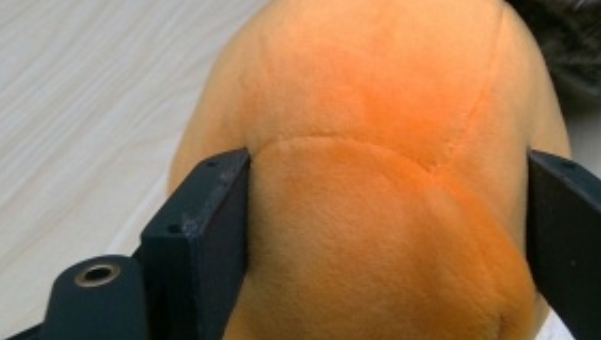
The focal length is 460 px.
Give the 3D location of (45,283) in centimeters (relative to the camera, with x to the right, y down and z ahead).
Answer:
(-10.1, 4.5, 19.5)

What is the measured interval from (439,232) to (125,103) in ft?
0.731

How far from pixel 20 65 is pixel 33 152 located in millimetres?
81

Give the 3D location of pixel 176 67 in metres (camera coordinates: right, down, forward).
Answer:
(-0.072, -0.060, 0.275)

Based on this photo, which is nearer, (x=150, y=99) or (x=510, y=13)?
(x=510, y=13)

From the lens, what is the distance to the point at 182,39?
29.2 cm

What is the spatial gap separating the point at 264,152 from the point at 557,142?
6.8 centimetres

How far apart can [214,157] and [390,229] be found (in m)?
0.037

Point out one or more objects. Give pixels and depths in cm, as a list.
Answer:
- orange plush (375,184): 7.9 cm

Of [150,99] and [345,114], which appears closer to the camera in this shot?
[345,114]

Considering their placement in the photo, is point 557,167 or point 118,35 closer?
point 557,167

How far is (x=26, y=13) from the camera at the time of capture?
0.329 metres

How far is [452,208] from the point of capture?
0.252 feet

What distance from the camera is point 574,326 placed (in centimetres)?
7.5

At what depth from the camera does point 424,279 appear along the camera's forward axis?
77 millimetres

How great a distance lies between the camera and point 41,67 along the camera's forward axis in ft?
0.944

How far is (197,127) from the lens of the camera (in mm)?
108

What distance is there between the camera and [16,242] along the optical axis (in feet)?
0.685
